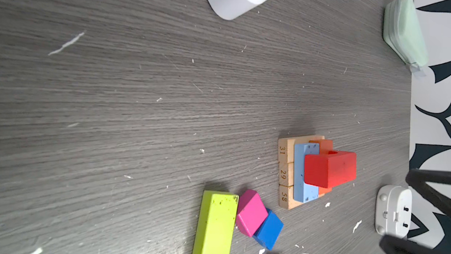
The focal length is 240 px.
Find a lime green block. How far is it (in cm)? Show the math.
Pixel: (219, 203)
Opposite edges: (197, 228), (232, 235)
Size in the image = sqrt((232 - 197)**2 + (235 - 228)**2) = 36 px
True size ~ 3.2 cm
Depth = focal length * true size / size in the image = 240 * 3.2 / 36 = 21.3 cm
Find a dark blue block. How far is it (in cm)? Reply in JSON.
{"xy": [268, 232], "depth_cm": 25.4}
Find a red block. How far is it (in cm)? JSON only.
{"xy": [329, 169], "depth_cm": 24.9}
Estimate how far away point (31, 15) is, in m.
0.14
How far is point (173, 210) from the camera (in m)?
0.20
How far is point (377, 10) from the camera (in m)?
0.46
